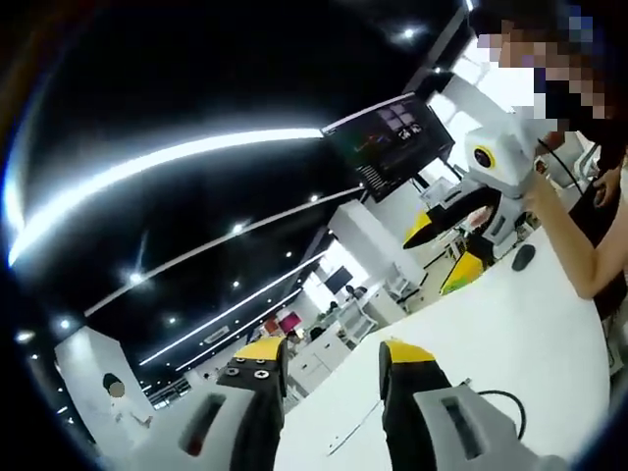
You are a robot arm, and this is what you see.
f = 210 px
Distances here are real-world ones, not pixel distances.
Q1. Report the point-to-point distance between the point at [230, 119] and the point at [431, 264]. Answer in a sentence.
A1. The Euclidean distance from the point at [230, 119] to the point at [431, 264] measures 5.08 m.

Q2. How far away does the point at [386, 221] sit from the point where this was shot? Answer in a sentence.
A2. Along the camera's viewing axis, the point at [386, 221] is 5.37 m out.

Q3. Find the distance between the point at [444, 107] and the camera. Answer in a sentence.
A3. The range from the camera to the point at [444, 107] is 3.49 m.

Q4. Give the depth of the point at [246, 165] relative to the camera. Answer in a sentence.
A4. The point at [246, 165] appears at a camera distance of 2.48 m.

